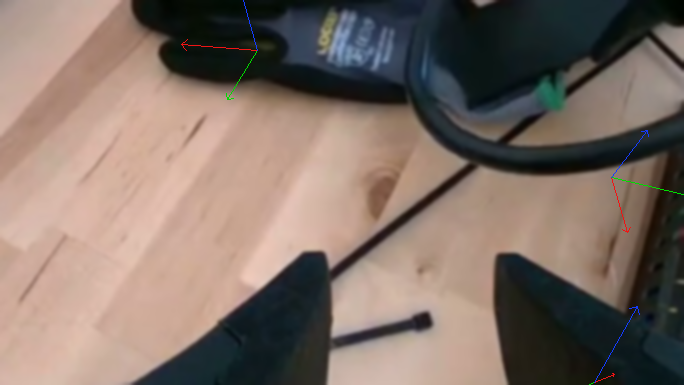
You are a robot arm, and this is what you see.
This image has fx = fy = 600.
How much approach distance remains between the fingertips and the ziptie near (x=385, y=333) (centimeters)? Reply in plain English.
Looks like 13.4 cm.
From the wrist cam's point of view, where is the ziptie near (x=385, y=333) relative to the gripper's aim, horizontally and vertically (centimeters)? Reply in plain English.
The offset is 0.1 cm left and 10.1 cm down.
